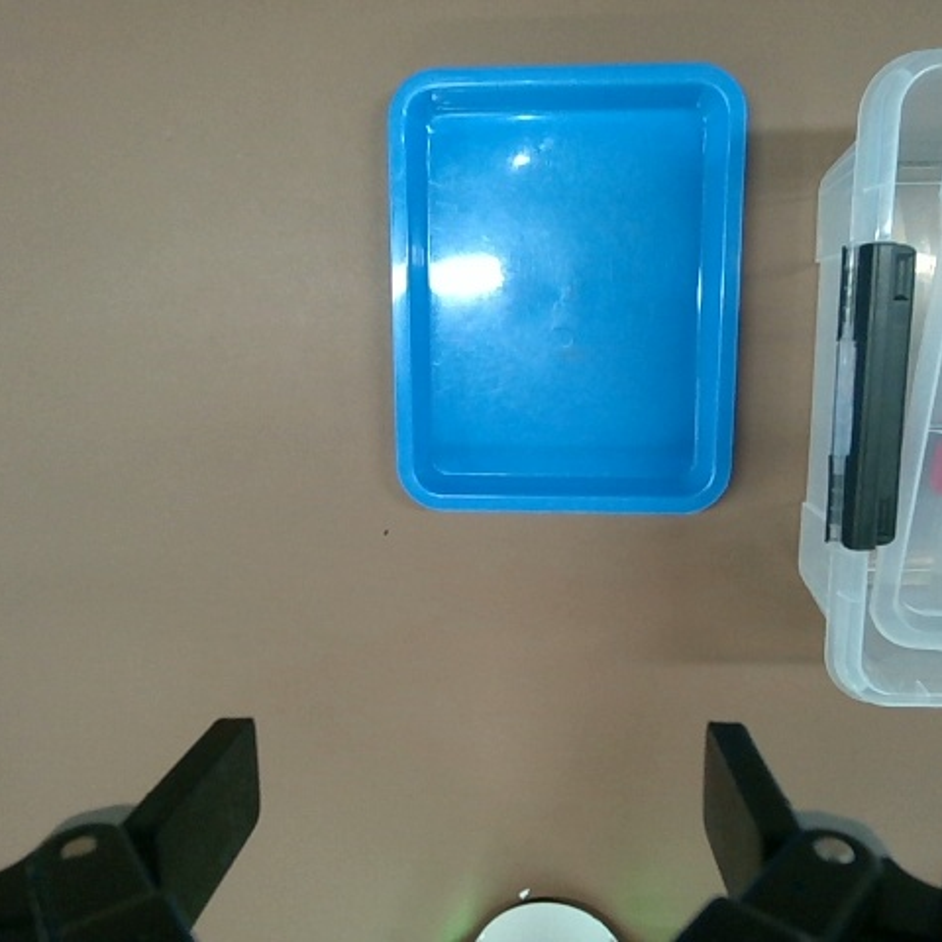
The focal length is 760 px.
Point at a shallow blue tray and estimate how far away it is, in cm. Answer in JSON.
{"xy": [568, 201], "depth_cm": 59.1}
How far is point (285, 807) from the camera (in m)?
0.701
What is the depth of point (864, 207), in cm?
42.9
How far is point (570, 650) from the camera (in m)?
0.659
